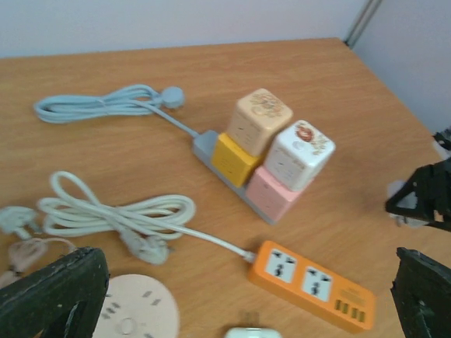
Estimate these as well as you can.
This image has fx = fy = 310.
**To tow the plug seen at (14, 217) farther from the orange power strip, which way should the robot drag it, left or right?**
left

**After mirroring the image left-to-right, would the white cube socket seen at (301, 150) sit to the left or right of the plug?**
left

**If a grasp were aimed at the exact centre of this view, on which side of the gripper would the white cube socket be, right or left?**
right

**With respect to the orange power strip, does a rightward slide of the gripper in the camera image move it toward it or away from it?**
toward it

